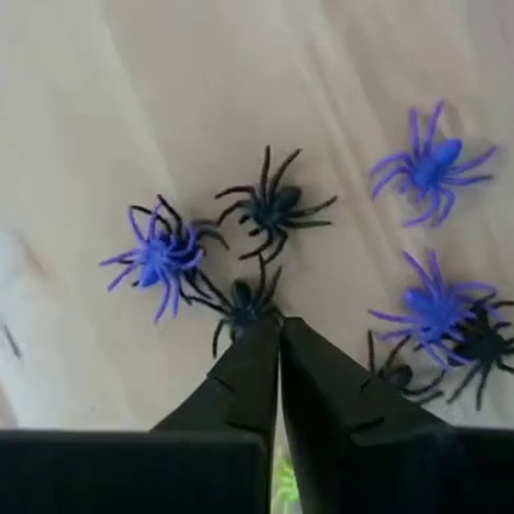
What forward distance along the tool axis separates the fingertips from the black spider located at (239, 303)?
about 1.3 in
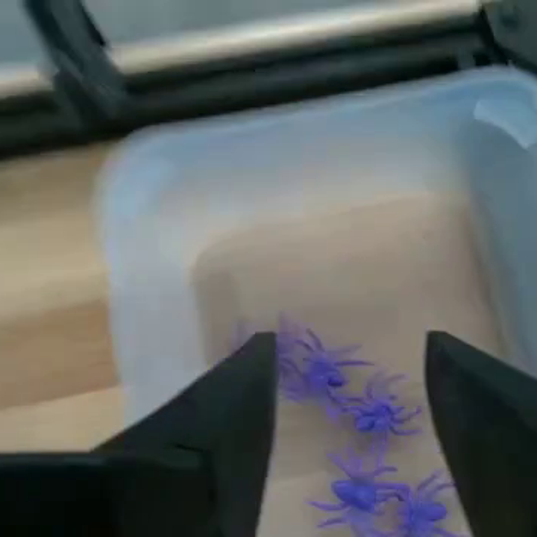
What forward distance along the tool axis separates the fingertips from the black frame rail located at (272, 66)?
about 4.5 in
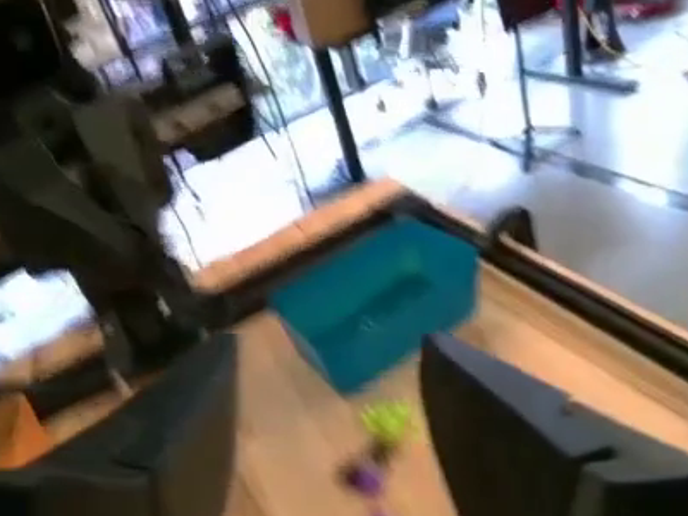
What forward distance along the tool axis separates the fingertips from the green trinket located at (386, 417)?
about 11.9 in
